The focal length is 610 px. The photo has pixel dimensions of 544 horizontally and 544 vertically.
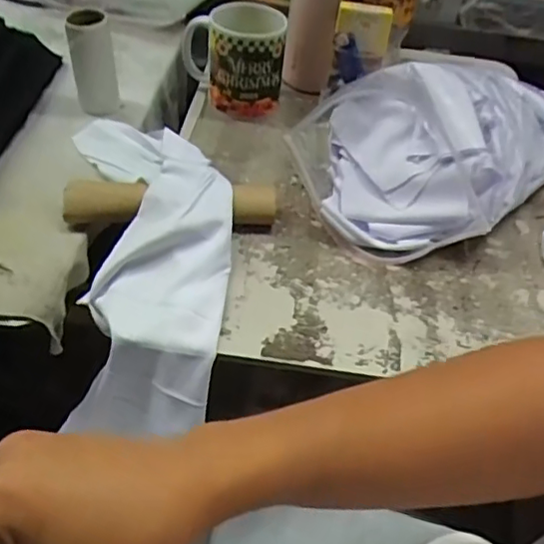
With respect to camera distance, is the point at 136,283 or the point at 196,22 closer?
the point at 136,283

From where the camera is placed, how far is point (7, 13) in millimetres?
803

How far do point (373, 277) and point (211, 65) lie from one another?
31.2 cm

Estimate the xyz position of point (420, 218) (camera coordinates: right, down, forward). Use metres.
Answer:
(0.131, -0.048, 0.536)

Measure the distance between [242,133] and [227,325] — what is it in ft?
0.896

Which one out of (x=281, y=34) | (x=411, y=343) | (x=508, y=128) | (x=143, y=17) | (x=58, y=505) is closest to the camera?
(x=58, y=505)

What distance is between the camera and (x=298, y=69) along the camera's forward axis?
710 mm

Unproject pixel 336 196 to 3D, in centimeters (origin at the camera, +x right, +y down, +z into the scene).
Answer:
(6.0, -7.1, 56.6)

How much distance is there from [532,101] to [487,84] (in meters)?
0.088

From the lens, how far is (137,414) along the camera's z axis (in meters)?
0.491

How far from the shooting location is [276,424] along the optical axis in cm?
29.8

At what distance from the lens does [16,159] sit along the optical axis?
59.2 centimetres

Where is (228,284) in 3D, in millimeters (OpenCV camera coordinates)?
(-36, 11, 496)

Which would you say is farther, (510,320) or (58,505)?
(510,320)

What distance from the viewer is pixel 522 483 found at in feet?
1.114

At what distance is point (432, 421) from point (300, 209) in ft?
1.021

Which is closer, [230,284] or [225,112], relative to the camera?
[230,284]

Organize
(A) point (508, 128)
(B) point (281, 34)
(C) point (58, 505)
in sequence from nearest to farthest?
(C) point (58, 505) < (A) point (508, 128) < (B) point (281, 34)

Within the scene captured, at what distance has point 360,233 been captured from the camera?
0.542m

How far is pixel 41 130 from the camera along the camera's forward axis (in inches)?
24.37

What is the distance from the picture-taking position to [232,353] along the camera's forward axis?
0.458 m

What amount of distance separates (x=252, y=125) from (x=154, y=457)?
1.572ft

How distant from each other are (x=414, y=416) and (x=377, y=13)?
0.499 meters
